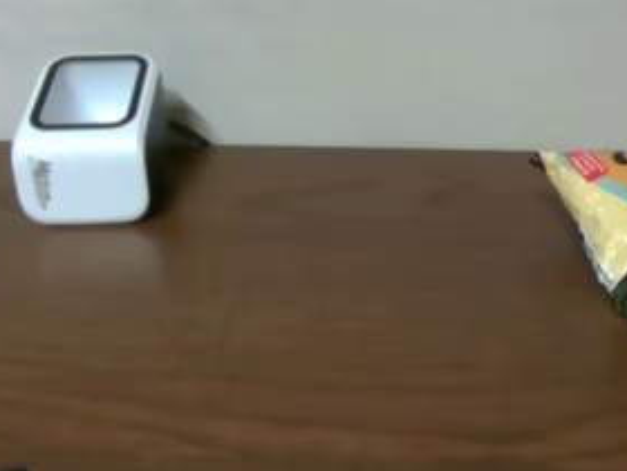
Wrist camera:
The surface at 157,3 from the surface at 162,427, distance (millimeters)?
The 3D distance between the surface at 157,3 and the surface at 162,427 comes to 360 mm.
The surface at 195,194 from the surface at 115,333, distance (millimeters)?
The 3D distance between the surface at 195,194 and the surface at 115,333 comes to 171 mm.
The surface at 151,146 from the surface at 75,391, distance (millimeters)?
The 3D distance between the surface at 151,146 and the surface at 75,391 comes to 203 mm.
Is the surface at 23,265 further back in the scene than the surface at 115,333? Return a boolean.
true
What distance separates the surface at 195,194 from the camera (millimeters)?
The surface at 195,194 is at a depth of 562 mm.
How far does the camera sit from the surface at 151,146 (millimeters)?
The depth at the surface at 151,146 is 523 mm.
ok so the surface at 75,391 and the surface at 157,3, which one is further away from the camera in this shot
Seen from the camera, of the surface at 75,391 and the surface at 157,3 the further one is the surface at 157,3.
